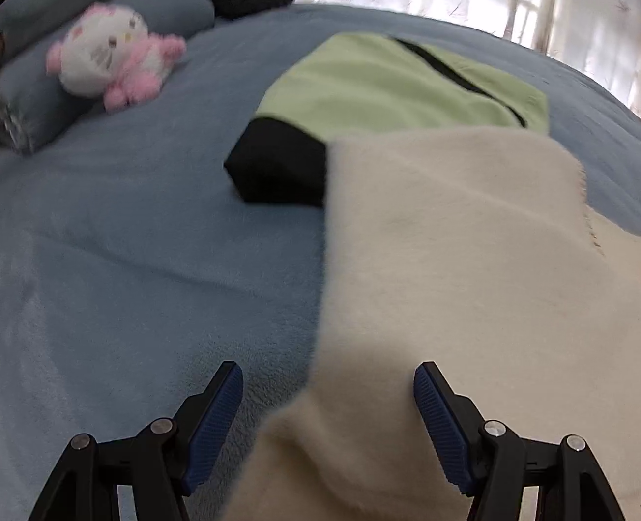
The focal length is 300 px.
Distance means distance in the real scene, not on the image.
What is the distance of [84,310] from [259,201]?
149 mm

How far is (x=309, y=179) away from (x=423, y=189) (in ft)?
0.237

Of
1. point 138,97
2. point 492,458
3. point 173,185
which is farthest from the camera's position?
point 138,97

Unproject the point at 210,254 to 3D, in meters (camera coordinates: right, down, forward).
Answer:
(-0.071, -0.005, 0.187)

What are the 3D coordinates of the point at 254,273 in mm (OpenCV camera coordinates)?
(-40, 7, 178)

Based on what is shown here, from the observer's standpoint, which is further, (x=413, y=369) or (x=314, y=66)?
(x=314, y=66)

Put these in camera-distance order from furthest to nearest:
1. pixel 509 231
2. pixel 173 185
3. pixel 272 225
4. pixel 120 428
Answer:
pixel 173 185 > pixel 272 225 > pixel 509 231 > pixel 120 428

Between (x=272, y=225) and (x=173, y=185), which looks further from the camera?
(x=173, y=185)

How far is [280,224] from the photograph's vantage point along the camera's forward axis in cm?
20.1

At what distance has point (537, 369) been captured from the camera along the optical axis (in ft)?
0.363

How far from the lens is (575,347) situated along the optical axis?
116 mm

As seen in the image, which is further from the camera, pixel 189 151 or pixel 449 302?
pixel 189 151

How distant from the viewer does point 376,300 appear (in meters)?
0.127

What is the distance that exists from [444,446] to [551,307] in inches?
4.39

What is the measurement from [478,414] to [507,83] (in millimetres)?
370

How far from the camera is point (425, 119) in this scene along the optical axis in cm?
21.6

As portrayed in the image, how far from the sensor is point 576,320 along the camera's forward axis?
0.124 metres

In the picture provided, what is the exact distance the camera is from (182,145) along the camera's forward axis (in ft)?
0.855

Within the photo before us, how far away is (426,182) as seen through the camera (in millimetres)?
165

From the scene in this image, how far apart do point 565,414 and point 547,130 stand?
0.285 m

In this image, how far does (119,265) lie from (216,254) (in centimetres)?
7.6

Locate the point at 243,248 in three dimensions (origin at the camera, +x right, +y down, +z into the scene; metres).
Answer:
(-0.049, -0.008, 0.189)

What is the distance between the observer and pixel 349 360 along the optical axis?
0.115 metres
